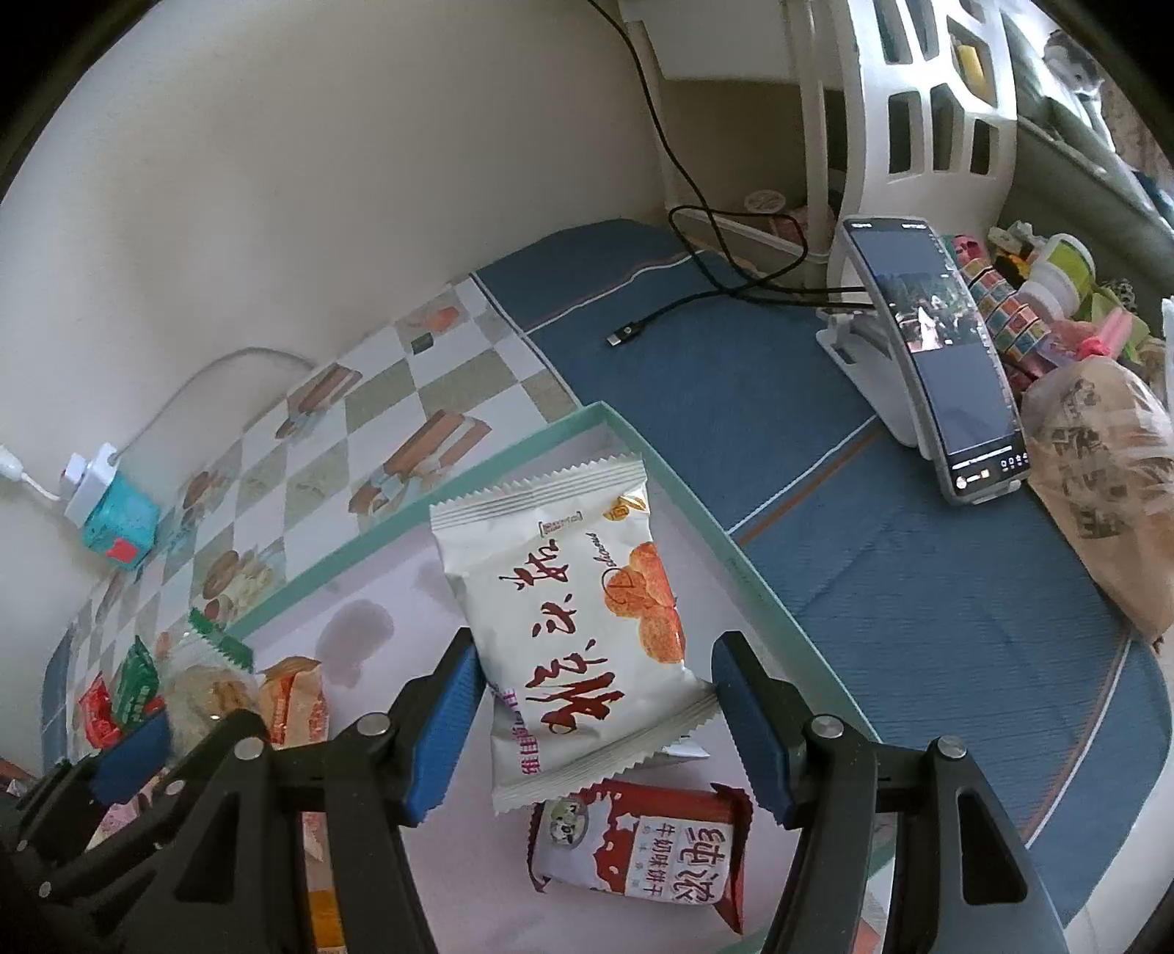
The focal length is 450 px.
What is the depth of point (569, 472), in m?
0.132
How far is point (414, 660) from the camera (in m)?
0.196
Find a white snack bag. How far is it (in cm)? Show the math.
Pixel: (573, 610)
Edges: (477, 652), (675, 597)
Size in pixels = sqrt((675 - 477)^2 + (652 - 597)^2) = 205 px
Actual size ≈ 5.1 cm
Depth = focal length * actual size / size in pixels = 450 * 5.1 / 205 = 11.2 cm
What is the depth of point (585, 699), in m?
0.099
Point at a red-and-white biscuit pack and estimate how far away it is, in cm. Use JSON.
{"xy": [646, 845], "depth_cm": 11.5}
